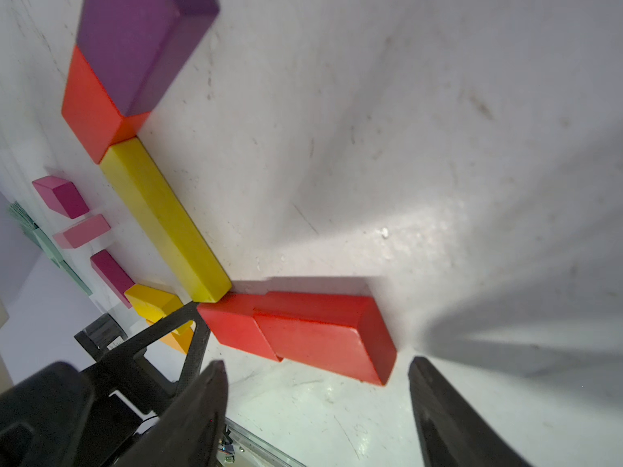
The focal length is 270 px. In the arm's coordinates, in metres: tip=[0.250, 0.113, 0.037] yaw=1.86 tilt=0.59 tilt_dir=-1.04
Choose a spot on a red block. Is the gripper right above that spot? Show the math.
Red block: pixel (327, 332)
Going straight down, the gripper lands at: (334, 346)
Gap right in the image ≈ -0.004 m
Gap up in the image ≈ 0.005 m
Image right, in the arm's axes = (cos(yaw), sin(yaw)) = (cos(1.86), sin(1.86)) = (-0.285, 0.958)
Image up, in the arm's axes = (-sin(yaw), cos(yaw)) = (-0.958, -0.285)
Move = gap right · image right + gap up · image up = -0.004 · (-0.285, 0.958) + 0.005 · (-0.958, -0.285) = (-0.004, -0.005) m
Target = tip + move = (0.250, 0.113) + (-0.004, -0.005) = (0.246, 0.108) m
Distance to move = √((-0.004)² + (-0.005)²) = 0.006 m
Lined up (within 0.02 m)? 0.006 < 0.02, so yes
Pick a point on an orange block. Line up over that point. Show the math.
Orange block: pixel (100, 126)
Going straight down, the gripper lands at: (334, 346)
Gap right in the image ≈ -0.122 m
Gap up in the image ≈ 0.057 m
Image right, in the arm's axes = (cos(yaw), sin(yaw)) = (cos(1.86), sin(1.86)) = (-0.285, 0.958)
Image up, in the arm's axes = (-sin(yaw), cos(yaw)) = (-0.958, -0.285)
Move = gap right · image right + gap up · image up = -0.122 · (-0.285, 0.958) + 0.057 · (-0.958, -0.285) = (-0.020, -0.133) m
Target = tip + move = (0.250, 0.113) + (-0.020, -0.133) = (0.230, -0.020) m
Distance to move = √((-0.020)² + (-0.133)²) = 0.134 m
Lined up already (within 0.02 m)? 0.134 ≥ 0.02, so no
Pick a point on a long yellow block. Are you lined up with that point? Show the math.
Long yellow block: pixel (129, 169)
Going straight down, the gripper lands at: (334, 346)
Gap right in the image ≈ -0.116 m
Gap up in the image ≈ 0.039 m
Image right, in the arm's axes = (cos(yaw), sin(yaw)) = (cos(1.86), sin(1.86)) = (-0.285, 0.958)
Image up, in the arm's axes = (-sin(yaw), cos(yaw)) = (-0.958, -0.285)
Move = gap right · image right + gap up · image up = -0.116 · (-0.285, 0.958) + 0.039 · (-0.958, -0.285) = (-0.004, -0.122) m
Target = tip + move = (0.250, 0.113) + (-0.004, -0.122) = (0.246, -0.009) m
Distance to move = √((-0.004)² + (-0.122)²) = 0.122 m
Lined up (within 0.02 m)? 0.122 ≥ 0.02, so no
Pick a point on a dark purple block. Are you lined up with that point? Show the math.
Dark purple block: pixel (146, 22)
Going straight down, the gripper lands at: (334, 346)
Gap right in the image ≈ -0.063 m
Gap up in the image ≈ 0.095 m
Image right, in the arm's axes = (cos(yaw), sin(yaw)) = (cos(1.86), sin(1.86)) = (-0.285, 0.958)
Image up, in the arm's axes = (-sin(yaw), cos(yaw)) = (-0.958, -0.285)
Move = gap right · image right + gap up · image up = -0.063 · (-0.285, 0.958) + 0.095 · (-0.958, -0.285) = (-0.073, -0.087) m
Target = tip + move = (0.250, 0.113) + (-0.073, -0.087) = (0.177, 0.026) m
Distance to move = √((-0.073)² + (-0.087)²) = 0.114 m
Lined up (within 0.02 m)? 0.114 ≥ 0.02, so no
